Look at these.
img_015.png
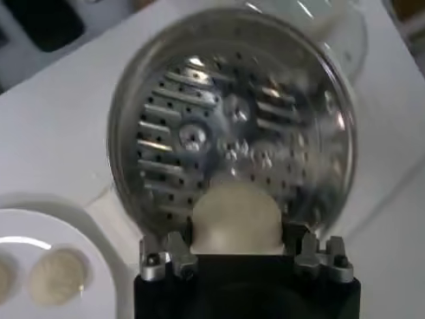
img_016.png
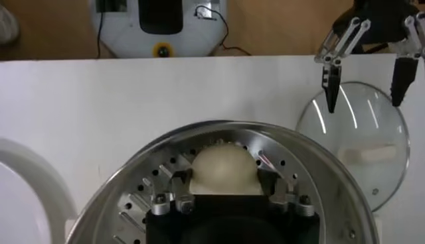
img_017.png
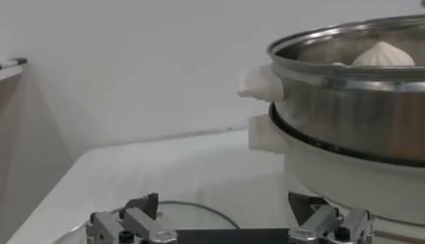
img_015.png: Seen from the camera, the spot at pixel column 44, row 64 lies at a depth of 91.5 centimetres.
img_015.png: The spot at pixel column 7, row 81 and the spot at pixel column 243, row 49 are 87.8 centimetres apart.
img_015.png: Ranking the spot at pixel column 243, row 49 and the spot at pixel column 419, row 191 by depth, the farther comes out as the spot at pixel column 419, row 191.
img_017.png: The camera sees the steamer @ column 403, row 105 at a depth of 22.2 centimetres.
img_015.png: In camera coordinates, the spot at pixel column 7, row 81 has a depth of 90.4 centimetres.
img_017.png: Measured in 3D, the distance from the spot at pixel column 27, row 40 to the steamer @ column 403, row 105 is 70.4 centimetres.
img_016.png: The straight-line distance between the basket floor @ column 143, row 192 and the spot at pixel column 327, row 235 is 23.8 centimetres.
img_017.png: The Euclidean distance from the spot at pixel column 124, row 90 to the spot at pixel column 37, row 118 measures 22.0 centimetres.
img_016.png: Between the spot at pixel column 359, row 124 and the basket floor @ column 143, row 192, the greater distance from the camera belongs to the spot at pixel column 359, row 124.
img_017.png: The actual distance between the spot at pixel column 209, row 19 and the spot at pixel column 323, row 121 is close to 43.5 centimetres.
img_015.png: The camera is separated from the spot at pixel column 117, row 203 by 48.3 centimetres.
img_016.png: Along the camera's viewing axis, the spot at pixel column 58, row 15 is 103.5 centimetres out.
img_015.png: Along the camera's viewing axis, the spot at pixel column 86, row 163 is 47.4 centimetres out.
